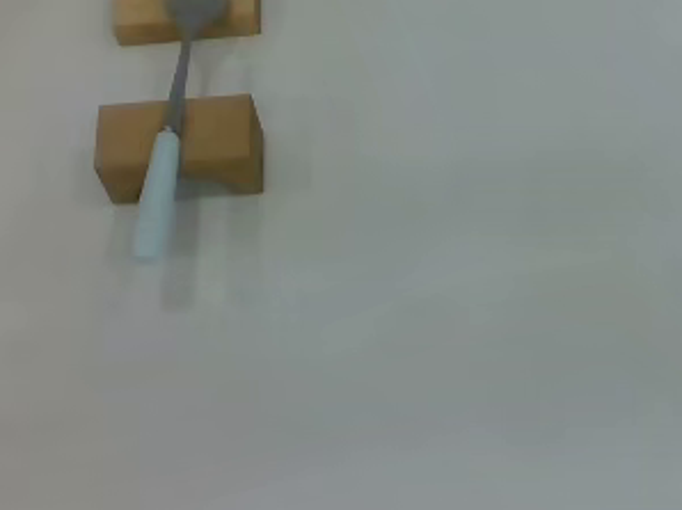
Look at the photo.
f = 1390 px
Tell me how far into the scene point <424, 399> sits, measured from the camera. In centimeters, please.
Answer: Approx. 52.5 centimetres.
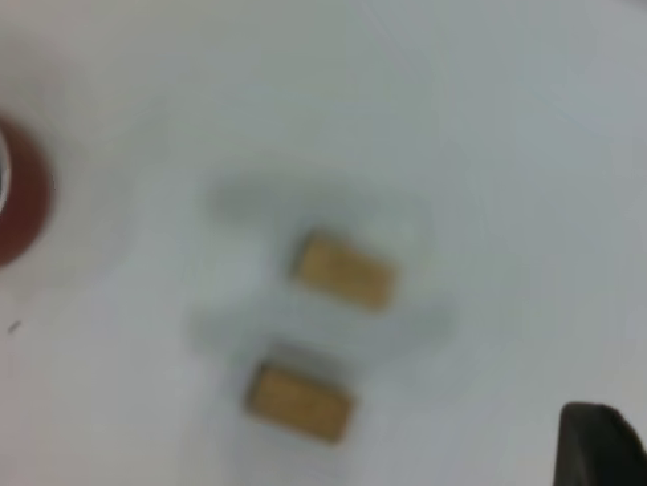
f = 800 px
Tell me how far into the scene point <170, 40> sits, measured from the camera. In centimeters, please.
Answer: Approx. 51.9 centimetres.
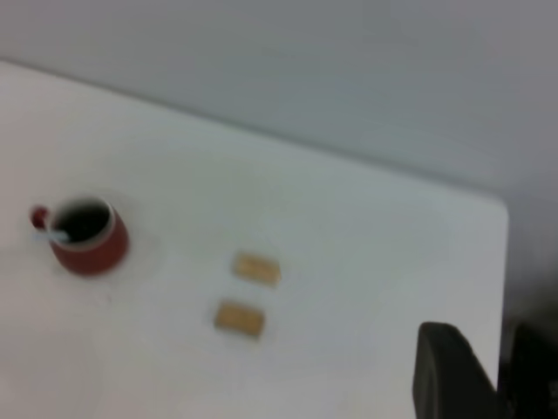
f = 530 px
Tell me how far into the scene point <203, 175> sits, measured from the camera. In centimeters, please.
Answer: Approx. 82.1 centimetres.
